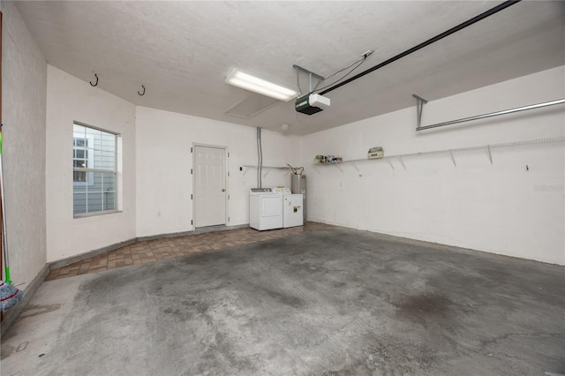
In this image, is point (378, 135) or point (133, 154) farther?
point (378, 135)

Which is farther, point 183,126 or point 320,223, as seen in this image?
point 320,223

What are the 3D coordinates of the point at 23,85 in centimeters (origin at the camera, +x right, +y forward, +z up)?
(-267, 217, 106)

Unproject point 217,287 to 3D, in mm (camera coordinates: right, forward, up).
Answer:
(-729, 2371, -1116)

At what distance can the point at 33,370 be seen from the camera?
1.30 meters

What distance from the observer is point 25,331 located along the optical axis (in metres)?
1.65

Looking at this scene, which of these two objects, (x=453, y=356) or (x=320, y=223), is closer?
(x=453, y=356)

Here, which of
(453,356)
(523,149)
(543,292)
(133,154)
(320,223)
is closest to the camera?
(453,356)

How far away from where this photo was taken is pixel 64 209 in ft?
9.85

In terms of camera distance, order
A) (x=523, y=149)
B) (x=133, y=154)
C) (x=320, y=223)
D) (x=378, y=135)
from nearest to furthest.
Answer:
1. (x=523, y=149)
2. (x=133, y=154)
3. (x=378, y=135)
4. (x=320, y=223)

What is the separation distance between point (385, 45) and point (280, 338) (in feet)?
10.5

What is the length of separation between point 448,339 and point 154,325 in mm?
2284

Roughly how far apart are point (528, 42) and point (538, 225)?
254cm

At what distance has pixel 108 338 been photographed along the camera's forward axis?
5.16ft

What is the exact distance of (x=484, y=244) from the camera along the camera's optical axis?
3617 millimetres

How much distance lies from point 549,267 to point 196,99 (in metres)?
6.11

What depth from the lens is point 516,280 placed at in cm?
255

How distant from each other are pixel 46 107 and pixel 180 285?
117 inches

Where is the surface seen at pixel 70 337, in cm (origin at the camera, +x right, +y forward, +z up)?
(-160, 158, -112)

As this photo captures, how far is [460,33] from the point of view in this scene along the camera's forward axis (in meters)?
2.30

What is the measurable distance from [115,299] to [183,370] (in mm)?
1346

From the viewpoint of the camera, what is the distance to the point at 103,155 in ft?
12.4

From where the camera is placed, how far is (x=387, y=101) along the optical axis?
13.6ft
